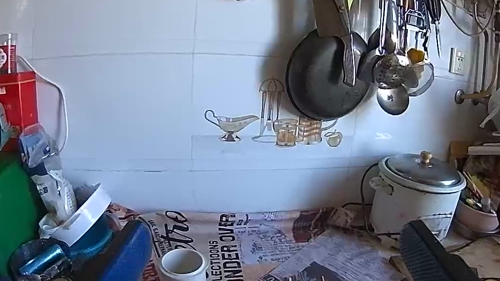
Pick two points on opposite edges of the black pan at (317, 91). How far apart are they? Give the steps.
True span ≈ 14.9 cm
Edge pixels: (289, 97), (342, 64)
Span in pixels = √((342 − 289)² + (97 − 64)²) = 62 px
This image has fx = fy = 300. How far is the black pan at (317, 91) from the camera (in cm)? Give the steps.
Distance = focal length × true span / span in pixels = 300 × 14.9 / 62 = 72.1 cm
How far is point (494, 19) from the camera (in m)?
0.77
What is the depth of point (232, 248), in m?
0.71
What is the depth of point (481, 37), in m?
0.85
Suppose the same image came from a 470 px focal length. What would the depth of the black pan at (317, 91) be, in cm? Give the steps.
Distance = focal length × true span / span in pixels = 470 × 14.9 / 62 = 113.0 cm
